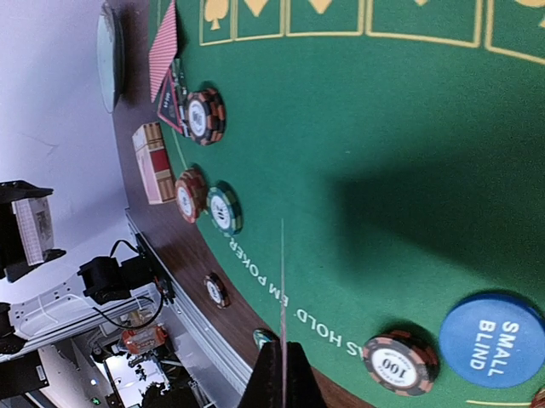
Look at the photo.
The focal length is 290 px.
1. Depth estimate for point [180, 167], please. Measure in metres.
0.272 m.
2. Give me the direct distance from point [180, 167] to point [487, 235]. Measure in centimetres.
25.8 cm.
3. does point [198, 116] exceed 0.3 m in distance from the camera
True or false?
False.
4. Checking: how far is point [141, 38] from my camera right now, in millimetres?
284 mm.
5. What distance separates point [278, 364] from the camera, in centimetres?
7.7 cm.
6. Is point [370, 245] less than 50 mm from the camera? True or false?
False.
